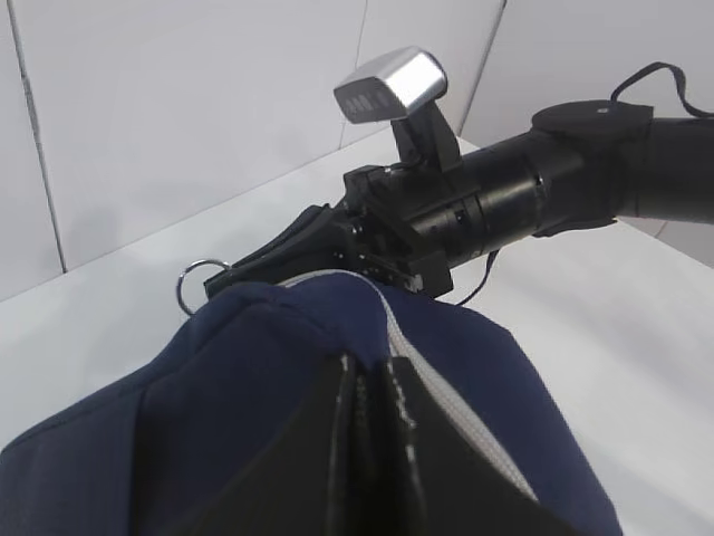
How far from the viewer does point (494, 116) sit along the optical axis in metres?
0.915

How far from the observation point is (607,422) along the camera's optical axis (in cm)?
51.2

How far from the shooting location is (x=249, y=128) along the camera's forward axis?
23.64 inches

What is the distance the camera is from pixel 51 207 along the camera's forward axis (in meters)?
0.473

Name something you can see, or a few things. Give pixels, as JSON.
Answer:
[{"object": "ring", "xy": [192, 283]}]

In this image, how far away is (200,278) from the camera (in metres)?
0.559

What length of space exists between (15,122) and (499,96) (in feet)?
2.304

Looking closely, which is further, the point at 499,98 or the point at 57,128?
the point at 499,98

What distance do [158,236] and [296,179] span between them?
7.93 inches

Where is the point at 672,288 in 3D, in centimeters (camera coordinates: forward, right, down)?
(69.2, 39.3, 4.8)

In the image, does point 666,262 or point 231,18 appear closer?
point 231,18

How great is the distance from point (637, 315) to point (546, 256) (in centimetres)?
12.3

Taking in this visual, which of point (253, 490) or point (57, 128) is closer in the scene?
point (253, 490)

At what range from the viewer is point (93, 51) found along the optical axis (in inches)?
16.73

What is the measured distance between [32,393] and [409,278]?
1.122ft

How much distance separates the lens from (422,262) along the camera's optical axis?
26.4cm

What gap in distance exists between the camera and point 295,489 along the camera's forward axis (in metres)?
0.070

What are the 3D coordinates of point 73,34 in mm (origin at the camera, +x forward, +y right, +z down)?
(406, -208, -158)
